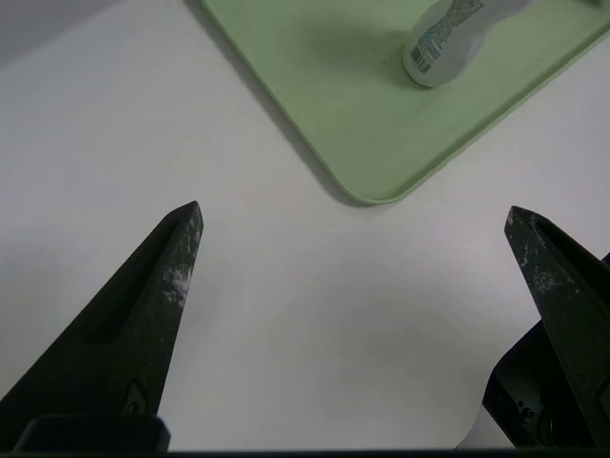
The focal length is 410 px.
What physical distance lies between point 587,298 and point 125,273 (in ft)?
0.33

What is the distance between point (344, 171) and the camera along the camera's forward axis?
0.29 meters

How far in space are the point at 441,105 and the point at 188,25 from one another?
0.19 meters

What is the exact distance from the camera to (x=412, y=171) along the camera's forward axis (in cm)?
30.0

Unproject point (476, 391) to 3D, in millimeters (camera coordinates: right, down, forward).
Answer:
(125, 118, 290)

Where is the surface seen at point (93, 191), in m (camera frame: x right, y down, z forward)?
(-0.136, -0.024, 0.269)

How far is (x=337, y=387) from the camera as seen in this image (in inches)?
10.90

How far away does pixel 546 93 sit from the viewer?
1.067 feet

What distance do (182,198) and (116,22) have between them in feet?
0.42

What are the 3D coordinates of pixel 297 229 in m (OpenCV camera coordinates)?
(-0.005, 0.001, 0.285)

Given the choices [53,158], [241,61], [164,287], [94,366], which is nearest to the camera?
[94,366]

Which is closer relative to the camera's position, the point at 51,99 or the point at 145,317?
the point at 145,317

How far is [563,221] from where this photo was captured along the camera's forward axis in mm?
315

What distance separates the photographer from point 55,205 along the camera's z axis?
26.5 cm

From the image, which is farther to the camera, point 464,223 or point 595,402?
point 464,223

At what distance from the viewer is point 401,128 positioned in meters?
0.30

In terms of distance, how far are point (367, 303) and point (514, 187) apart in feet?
0.49

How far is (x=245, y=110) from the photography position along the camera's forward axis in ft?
0.95

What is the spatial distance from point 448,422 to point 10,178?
13.12 inches

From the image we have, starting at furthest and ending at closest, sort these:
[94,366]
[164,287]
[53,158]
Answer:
1. [53,158]
2. [164,287]
3. [94,366]

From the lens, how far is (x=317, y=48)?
299mm

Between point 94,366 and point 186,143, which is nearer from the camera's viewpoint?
point 94,366

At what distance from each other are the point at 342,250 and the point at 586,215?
205 millimetres
